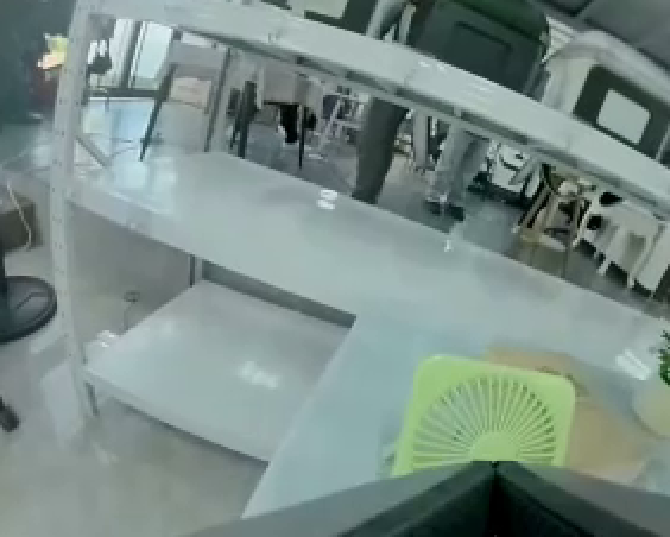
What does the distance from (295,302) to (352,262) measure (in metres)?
0.728

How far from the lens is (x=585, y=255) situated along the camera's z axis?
328.6 centimetres

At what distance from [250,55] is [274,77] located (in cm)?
105.0

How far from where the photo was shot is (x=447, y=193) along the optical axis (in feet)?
10.509

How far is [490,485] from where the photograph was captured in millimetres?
87

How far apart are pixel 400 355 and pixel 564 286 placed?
80.5cm

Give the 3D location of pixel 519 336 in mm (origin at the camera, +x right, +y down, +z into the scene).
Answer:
(330, 127, 588)

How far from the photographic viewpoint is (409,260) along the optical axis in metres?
0.827

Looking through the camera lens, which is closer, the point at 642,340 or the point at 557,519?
the point at 557,519

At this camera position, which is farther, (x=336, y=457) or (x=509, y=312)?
(x=509, y=312)

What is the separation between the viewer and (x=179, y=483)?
82.0 centimetres

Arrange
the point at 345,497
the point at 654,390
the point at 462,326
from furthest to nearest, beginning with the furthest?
the point at 462,326 → the point at 654,390 → the point at 345,497

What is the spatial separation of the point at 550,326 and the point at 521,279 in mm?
290

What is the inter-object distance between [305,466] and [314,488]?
0.076 feet

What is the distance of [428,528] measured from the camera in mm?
70

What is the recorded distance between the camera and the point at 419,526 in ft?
0.225

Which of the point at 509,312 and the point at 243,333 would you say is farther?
the point at 243,333

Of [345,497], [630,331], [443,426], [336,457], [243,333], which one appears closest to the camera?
[345,497]

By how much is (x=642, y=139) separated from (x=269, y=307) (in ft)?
4.290

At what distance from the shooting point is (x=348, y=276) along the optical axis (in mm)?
669

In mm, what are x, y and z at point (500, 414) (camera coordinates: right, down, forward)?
(111, 106, 223)

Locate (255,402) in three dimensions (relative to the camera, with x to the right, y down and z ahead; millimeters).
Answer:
(-228, 354, 988)

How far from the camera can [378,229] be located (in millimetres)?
985
